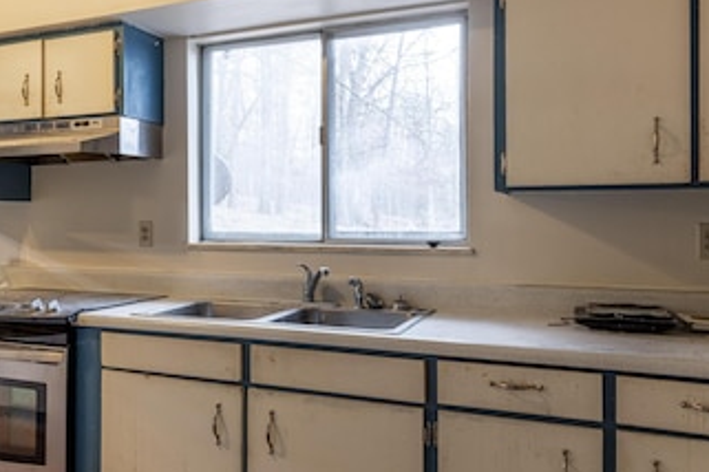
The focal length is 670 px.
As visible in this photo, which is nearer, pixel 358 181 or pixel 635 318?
pixel 635 318

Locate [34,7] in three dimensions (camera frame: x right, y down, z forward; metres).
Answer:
(-1.35, -0.96, 2.65)

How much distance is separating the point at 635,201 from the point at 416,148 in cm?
80

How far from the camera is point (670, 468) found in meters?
1.75

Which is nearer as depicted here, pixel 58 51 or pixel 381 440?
pixel 381 440

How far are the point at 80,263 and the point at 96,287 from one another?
15 centimetres

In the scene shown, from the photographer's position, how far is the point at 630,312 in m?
2.11

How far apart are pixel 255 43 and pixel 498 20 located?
115 centimetres

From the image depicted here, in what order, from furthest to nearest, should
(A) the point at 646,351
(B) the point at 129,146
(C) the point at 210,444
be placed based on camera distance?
(B) the point at 129,146 > (C) the point at 210,444 > (A) the point at 646,351

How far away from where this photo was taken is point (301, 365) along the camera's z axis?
6.71ft

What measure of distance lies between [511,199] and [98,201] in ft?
6.05

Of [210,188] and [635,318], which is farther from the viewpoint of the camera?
[210,188]

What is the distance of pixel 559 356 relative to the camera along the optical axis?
5.94ft

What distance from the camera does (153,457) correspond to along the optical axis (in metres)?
2.22

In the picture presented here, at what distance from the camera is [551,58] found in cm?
210

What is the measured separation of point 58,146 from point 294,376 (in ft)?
4.47

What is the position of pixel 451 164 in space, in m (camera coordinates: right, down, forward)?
(0.36, -0.28, 2.64)

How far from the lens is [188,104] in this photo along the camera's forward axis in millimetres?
2869

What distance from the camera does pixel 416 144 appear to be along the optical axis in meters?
2.69

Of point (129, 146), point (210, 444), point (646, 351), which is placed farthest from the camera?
point (129, 146)

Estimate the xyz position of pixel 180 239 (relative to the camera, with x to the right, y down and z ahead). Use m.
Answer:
(-0.79, 0.01, 2.91)

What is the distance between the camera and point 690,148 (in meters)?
2.00

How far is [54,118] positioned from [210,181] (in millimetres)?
723
